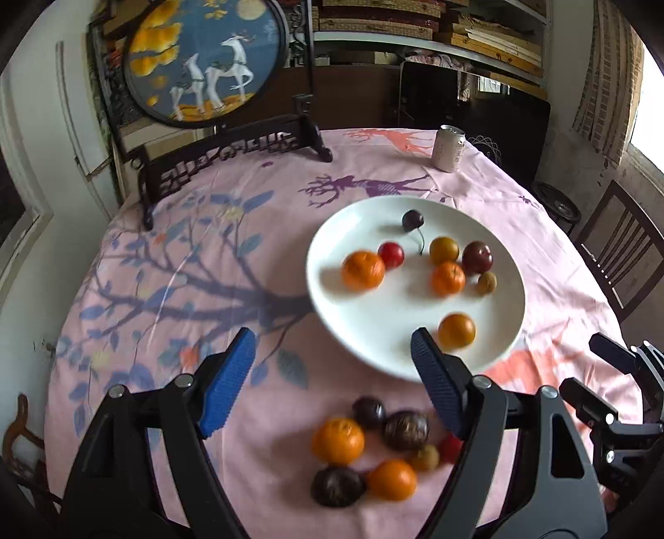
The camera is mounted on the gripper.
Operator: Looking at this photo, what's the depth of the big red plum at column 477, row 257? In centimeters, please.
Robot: About 25.4 centimeters.
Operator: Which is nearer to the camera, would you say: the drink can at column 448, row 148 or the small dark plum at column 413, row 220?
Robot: The small dark plum.
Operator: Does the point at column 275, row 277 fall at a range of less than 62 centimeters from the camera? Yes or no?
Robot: Yes.
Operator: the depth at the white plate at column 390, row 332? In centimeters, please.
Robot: About 23.9 centimeters.
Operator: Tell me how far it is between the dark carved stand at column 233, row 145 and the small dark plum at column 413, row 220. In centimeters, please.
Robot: About 36.8 centimeters.
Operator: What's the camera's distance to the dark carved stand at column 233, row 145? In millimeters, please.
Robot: About 437 millimeters.
